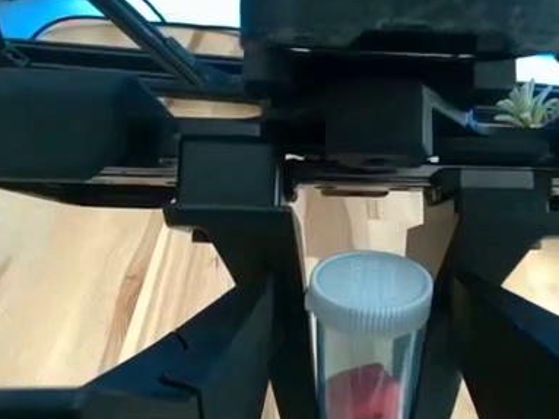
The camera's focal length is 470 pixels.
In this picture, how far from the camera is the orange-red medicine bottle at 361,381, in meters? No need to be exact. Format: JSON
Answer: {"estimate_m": 0.10}
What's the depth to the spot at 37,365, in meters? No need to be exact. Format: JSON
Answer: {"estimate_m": 0.32}
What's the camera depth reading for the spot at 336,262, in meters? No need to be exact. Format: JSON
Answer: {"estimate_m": 0.11}
